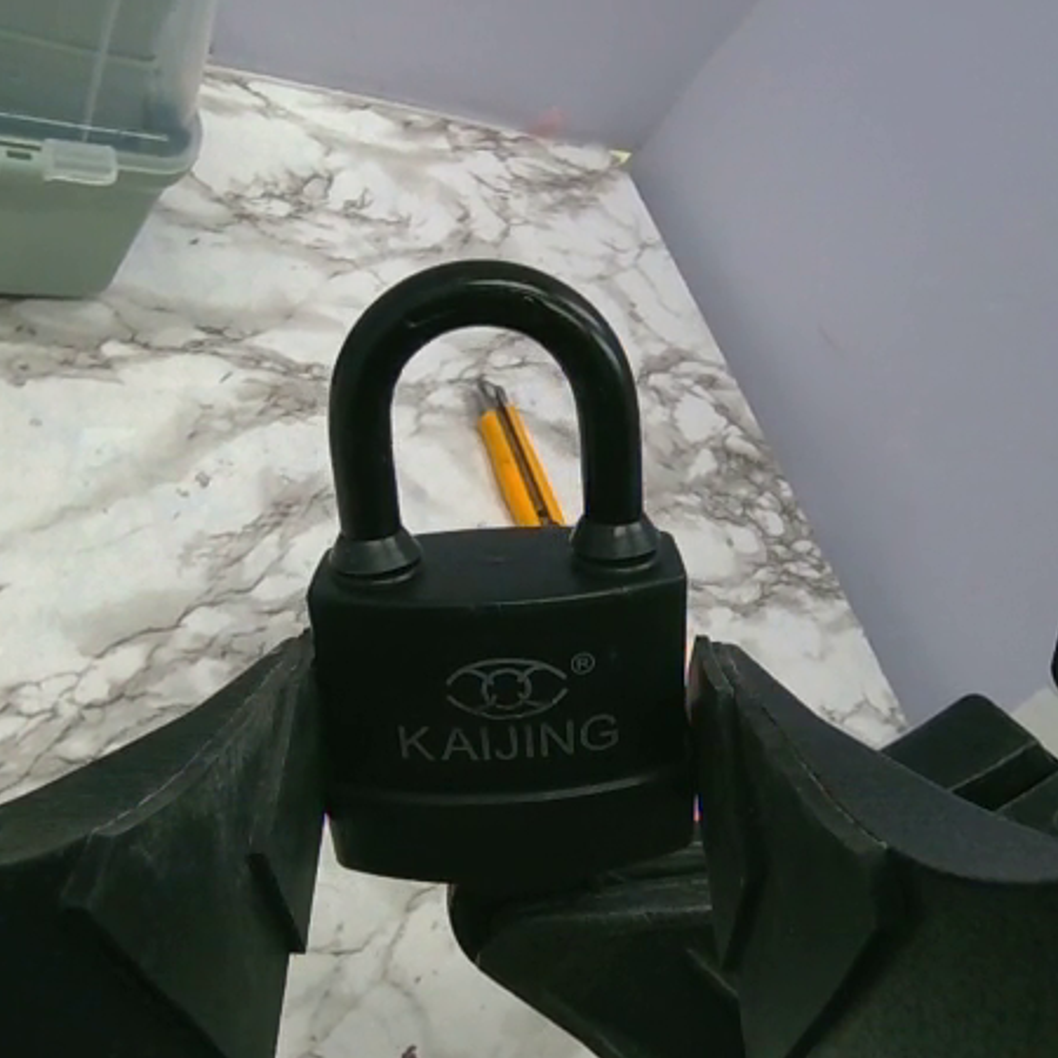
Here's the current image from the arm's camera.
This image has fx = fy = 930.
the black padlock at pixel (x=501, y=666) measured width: 5.1 centimetres.
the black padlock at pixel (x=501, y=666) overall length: 8.5 centimetres.
